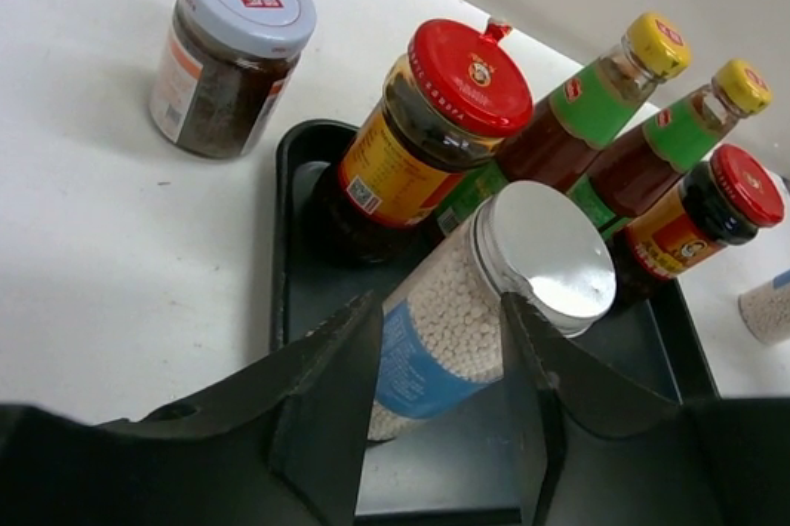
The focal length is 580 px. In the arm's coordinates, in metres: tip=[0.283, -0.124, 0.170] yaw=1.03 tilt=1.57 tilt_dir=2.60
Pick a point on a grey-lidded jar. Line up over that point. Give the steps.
Grey-lidded jar: at (242, 17)
Going straight down, the gripper lands at: (245, 471)
Offset right in the image ≈ -0.072 m
Offset up in the image ≈ 0.159 m
Image right, in the arm's axes = (cos(yaw), sin(yaw)) = (cos(1.03), sin(1.03)) = (0.515, 0.857)
Image up, in the arm's axes = (-sin(yaw), cos(yaw)) = (-0.857, 0.515)
Move = offset right × image right + offset up × image up = -0.072 × (0.515, 0.857) + 0.159 × (-0.857, 0.515) = (-0.173, 0.020) m
Target = tip + move = (0.283, -0.124) + (-0.173, 0.020) = (0.110, -0.104) m
Distance to move = √((-0.173)² + 0.020²) = 0.174 m
Lined up already (within 0.02 m)? 0.174 ≥ 0.02, so no
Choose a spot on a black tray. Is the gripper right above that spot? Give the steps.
Black tray: at (436, 485)
Going straight down, the gripper lands at: (245, 471)
Offset right in the image ≈ 0.097 m
Offset up in the image ≈ 0.010 m, after correcting for the viewing angle (in raw pixels, the point is below the landing spot)
Image right, in the arm's axes = (cos(yaw), sin(yaw)) = (cos(1.03), sin(1.03)) = (0.515, 0.857)
Image up, in the arm's axes = (-sin(yaw), cos(yaw)) = (-0.857, 0.515)
Move = offset right × image right + offset up × image up = 0.097 × (0.515, 0.857) + 0.010 × (-0.857, 0.515) = (0.041, 0.088) m
Target = tip + move = (0.283, -0.124) + (0.041, 0.088) = (0.324, -0.036) m
Distance to move = √(0.041² + 0.088²) = 0.097 m
Lined up (within 0.02 m)? 0.097 ≥ 0.02, so no
